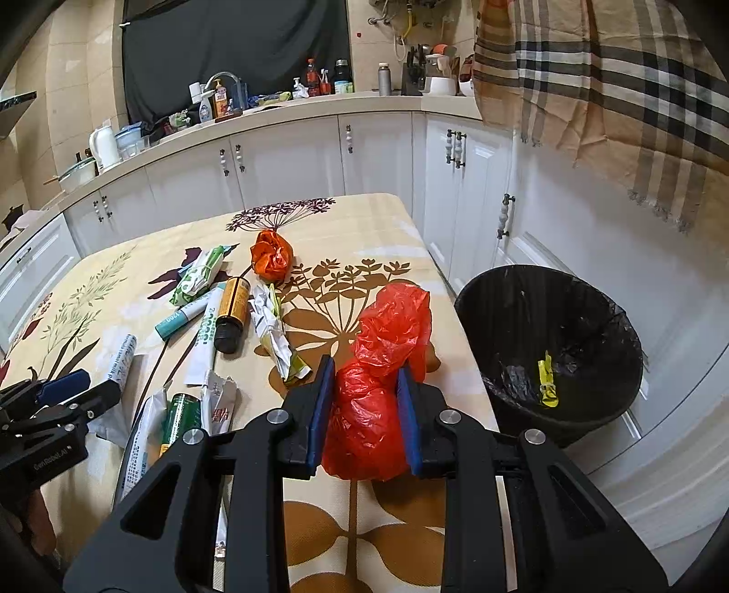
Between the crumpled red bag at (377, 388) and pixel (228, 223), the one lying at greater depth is pixel (228, 223).
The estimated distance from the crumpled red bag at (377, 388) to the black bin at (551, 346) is 42 cm.
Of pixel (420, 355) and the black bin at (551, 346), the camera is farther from the black bin at (551, 346).
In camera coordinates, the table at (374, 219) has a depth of 36 cm.
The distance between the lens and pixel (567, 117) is 28 cm.
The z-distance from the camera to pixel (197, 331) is 22 cm.
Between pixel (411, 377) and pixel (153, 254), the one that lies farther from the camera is pixel (153, 254).
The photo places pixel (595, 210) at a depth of 34 cm.
